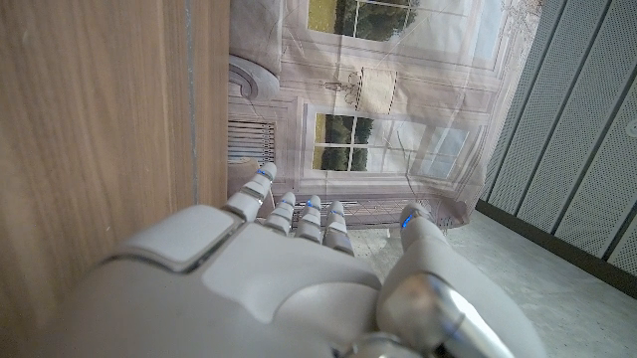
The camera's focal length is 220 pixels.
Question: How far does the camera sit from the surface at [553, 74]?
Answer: 1201 mm

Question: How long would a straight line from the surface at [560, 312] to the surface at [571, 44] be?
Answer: 1234 mm

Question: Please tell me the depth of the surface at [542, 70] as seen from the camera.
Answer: 1253 mm

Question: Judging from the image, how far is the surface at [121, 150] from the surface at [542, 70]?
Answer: 1867 mm

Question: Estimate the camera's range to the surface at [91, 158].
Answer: 165 mm

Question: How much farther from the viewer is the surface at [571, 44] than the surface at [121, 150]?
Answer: 941 mm

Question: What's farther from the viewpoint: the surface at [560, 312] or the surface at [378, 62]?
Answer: The surface at [560, 312]

